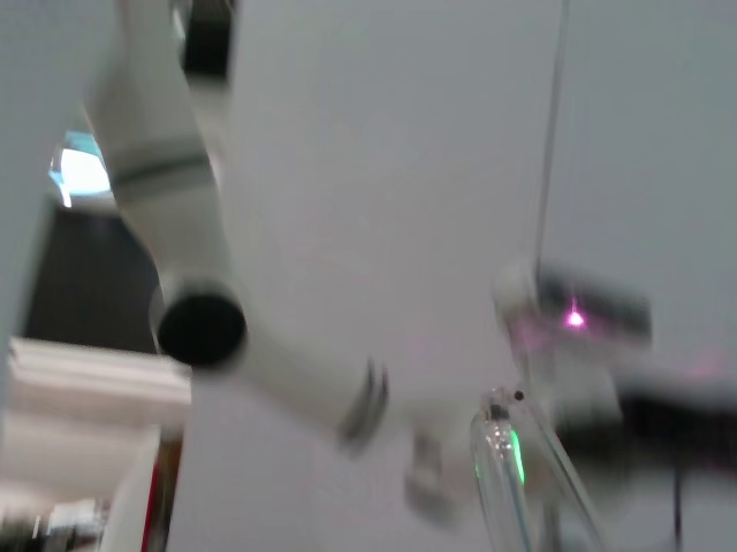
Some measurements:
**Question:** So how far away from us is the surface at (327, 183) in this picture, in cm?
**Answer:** 86.9 cm

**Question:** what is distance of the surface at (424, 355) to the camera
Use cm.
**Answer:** 84.6 cm

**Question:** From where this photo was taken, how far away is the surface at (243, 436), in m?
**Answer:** 0.866 m

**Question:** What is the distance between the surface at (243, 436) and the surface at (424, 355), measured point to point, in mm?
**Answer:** 246 mm

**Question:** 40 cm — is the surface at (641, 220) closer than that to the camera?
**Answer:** no

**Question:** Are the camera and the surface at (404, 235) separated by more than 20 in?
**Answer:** yes

